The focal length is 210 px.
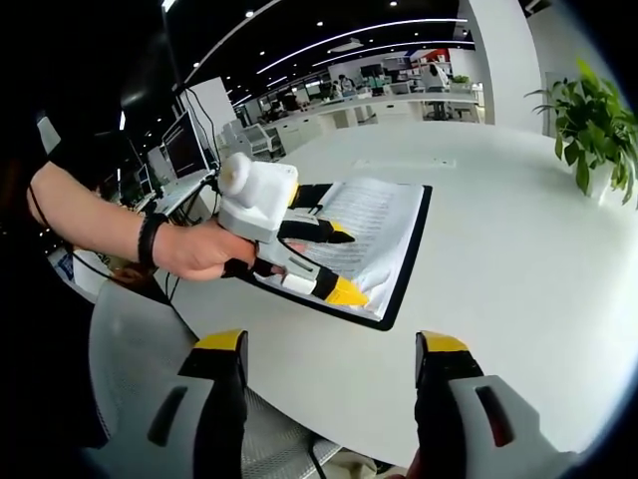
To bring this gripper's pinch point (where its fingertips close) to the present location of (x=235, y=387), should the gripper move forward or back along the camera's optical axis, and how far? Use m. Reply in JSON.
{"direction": "back", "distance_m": 0.062}

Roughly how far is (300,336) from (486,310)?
225mm

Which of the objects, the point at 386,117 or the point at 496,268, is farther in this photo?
the point at 386,117

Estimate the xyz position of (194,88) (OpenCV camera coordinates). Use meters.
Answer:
(-2.842, -3.335, 2.899)

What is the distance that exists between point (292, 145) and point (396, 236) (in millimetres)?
3029

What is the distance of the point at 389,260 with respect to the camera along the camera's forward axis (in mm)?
268

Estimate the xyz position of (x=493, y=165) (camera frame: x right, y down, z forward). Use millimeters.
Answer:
(437, -206, 395)

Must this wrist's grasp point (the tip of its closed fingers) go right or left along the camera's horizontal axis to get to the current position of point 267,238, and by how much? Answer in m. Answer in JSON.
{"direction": "left", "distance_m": 0.061}

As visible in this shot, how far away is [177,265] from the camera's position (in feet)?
0.63

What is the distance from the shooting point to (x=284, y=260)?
202 millimetres

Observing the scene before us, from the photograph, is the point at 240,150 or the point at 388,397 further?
the point at 240,150

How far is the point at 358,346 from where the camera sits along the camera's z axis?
20.8 cm

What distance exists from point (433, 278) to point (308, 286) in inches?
6.17

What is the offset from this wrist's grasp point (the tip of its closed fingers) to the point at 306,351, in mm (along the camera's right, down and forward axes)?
(-28, 63, 95)

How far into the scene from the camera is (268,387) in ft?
0.63

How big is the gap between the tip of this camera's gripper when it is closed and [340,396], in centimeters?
10.1

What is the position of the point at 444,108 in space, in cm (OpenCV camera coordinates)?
(234.8, -272.5, 310.7)

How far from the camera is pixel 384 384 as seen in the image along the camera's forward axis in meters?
0.17

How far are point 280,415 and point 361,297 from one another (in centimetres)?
16.3

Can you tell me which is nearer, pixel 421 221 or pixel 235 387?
pixel 235 387

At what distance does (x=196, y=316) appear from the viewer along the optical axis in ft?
1.01

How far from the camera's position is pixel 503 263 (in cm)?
21.1

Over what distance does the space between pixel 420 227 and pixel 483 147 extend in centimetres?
49.1

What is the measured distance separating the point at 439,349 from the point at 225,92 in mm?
5489

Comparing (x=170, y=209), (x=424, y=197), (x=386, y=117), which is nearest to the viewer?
(x=424, y=197)

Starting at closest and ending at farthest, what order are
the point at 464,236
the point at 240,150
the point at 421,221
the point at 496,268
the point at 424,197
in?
the point at 496,268
the point at 464,236
the point at 421,221
the point at 424,197
the point at 240,150

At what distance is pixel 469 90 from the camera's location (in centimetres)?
253.8
